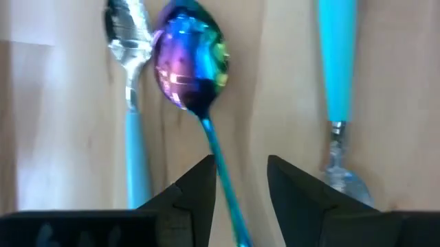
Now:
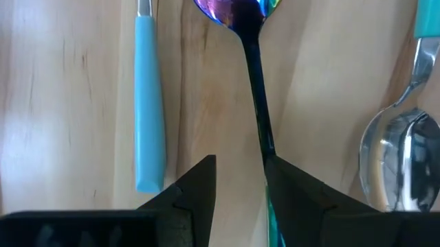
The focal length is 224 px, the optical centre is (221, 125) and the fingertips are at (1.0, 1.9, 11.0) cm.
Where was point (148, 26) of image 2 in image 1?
[135, 118]
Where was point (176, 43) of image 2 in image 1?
[157, 128]
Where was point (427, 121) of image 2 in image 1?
[354, 178]
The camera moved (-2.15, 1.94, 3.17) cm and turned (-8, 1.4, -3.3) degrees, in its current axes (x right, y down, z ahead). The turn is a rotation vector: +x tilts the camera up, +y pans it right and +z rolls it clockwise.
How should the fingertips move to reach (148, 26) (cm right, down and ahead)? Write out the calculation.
Same point in image 1: (135, 118)
Lens distortion: small
With the camera's turn undone = (135, 118) rotated by (8, -1.4, 3.3) degrees = (129, 81)
Parallax in y = 81 - 26 = 55 px
Pixels from centre = 81 - 125 = -44 px
Depth = (focal length * move down - pixels from centre * move ahead) / parallax = (224 * 1.94 - (-44) * 3.17) / 55 = (434.56 - (-139.48)) / 55 = 574.04 / 55 = 10.4 cm
Right of the camera ~ -3.5 cm
Down from the camera ~ -4.7 cm
From the fingertips = (right, down, depth) - fingertips = (-3.5, -4.7, 10.4) - (1.0, 1.9, 11.0) = (-4.5, -6.6, -0.6) cm
Between the fingers? no
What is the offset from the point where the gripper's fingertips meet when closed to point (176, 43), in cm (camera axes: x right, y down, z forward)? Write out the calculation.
Same point in image 1: (157, 128)
Lens distortion: small
With the camera's turn undone = (157, 128) rotated by (8, -1.4, 3.3) degrees = (151, 93)
Parallax in y = 93 - 43 = 50 px
Pixels from centre = 93 - 125 = -32 px
Depth = (focal length * move down - pixels from centre * move ahead) / parallax = (224 * 1.94 - (-32) * 3.17) / 50 = (434.56 - (-101.44)) / 50 = 536 / 50 = 10.7 cm
Right of the camera = (x - centre x) * depth / focal length = (176 - 221) * 10.7 / 224 = -2.1 cm
Down from the camera = (y - centre y) * depth / focal length = (43 - 125) * 10.7 / 224 = -3.9 cm
From the fingertips = (right, down, depth) - fingertips = (-2.1, -3.9, 10.7) - (1.0, 1.9, 11.0) = (-3.1, -5.8, -0.3) cm
Between the fingers? no
